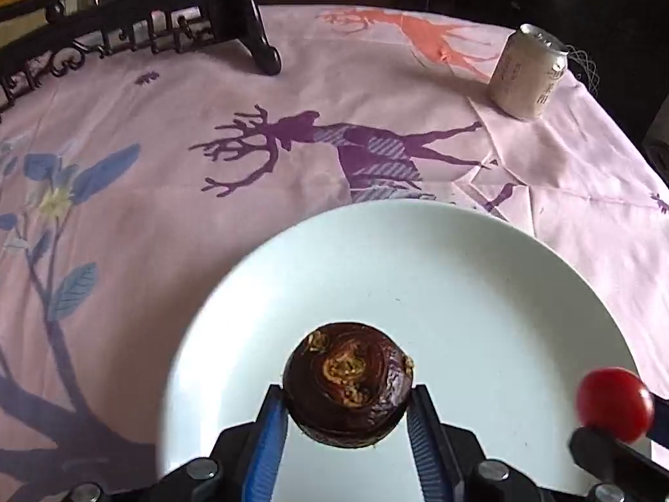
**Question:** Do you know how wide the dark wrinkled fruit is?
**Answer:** 3.7 centimeters

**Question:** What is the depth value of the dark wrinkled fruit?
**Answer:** 11.2 centimeters

